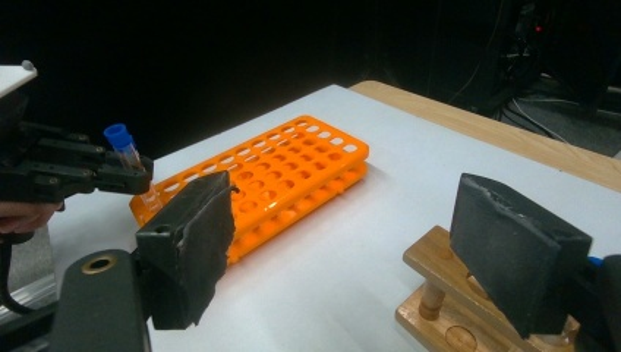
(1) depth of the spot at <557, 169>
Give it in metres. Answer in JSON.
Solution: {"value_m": 0.366}
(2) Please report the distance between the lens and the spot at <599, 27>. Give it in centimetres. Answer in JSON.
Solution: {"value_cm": 132.7}
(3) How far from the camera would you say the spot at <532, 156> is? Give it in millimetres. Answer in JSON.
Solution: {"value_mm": 421}
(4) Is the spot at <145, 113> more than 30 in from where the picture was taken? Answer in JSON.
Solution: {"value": true}
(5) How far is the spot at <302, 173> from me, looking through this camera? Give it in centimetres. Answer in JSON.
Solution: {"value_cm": 34.0}
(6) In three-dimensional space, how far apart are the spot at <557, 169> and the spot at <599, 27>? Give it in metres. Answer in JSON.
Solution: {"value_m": 1.468}
